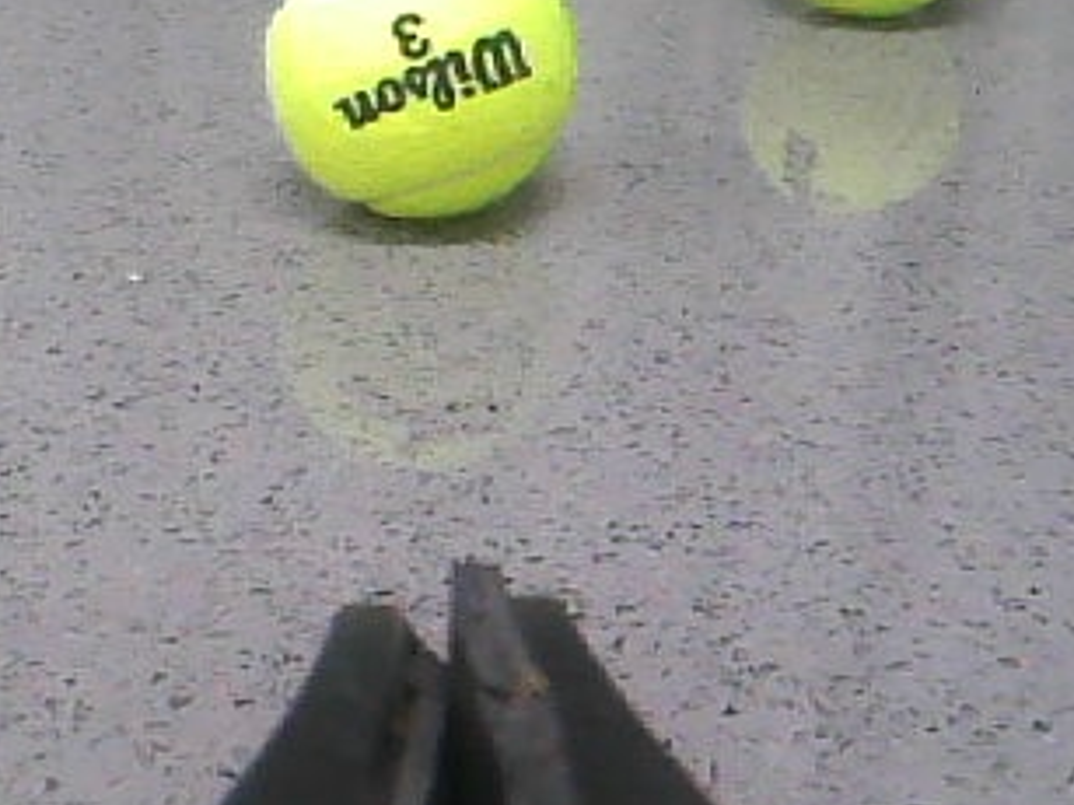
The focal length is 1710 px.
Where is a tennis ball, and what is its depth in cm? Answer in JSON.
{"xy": [418, 36], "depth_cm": 35.1}
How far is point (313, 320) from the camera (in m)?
0.34
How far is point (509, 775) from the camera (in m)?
0.09
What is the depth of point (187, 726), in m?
0.23
